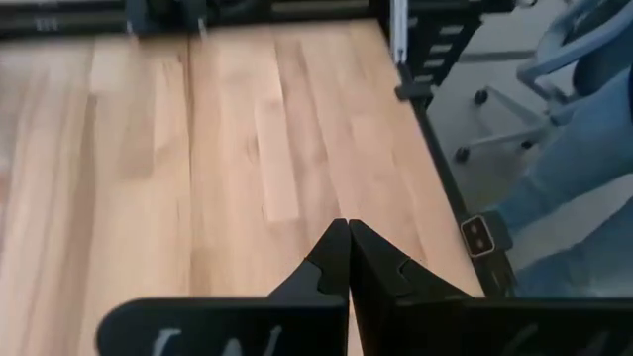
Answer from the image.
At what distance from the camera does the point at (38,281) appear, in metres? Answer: 0.347
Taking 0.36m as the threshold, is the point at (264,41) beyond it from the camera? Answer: yes
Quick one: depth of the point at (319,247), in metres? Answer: 0.082
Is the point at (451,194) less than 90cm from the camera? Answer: yes
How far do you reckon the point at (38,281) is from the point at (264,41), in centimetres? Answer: 44.7
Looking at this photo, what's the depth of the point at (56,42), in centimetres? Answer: 50.1
